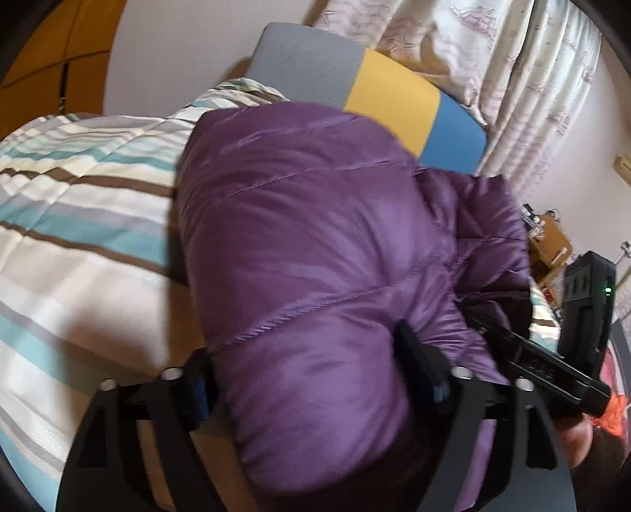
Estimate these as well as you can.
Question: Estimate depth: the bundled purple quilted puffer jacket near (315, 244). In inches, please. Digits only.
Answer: 3.8

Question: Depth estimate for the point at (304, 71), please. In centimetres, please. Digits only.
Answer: 65.0

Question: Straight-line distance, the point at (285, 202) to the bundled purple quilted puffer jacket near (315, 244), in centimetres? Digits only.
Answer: 2.5

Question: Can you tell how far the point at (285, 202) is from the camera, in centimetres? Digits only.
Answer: 10.4

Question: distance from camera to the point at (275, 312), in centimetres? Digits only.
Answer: 7.7

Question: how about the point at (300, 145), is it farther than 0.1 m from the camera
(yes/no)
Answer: yes

